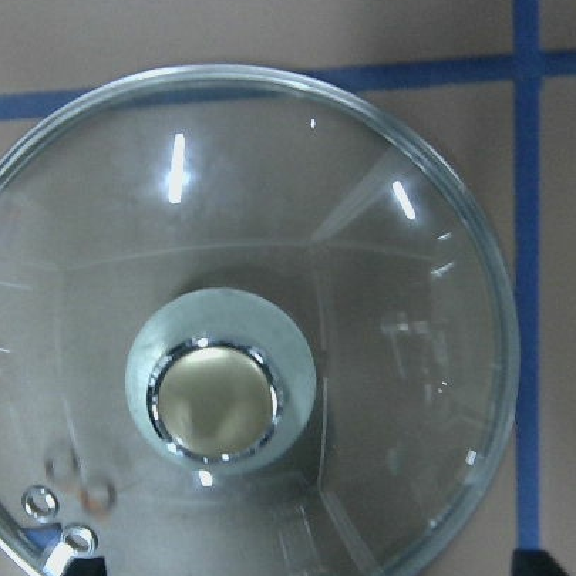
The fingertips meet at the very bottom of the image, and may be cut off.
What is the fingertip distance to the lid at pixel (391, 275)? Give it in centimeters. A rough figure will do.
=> Something like 15cm.
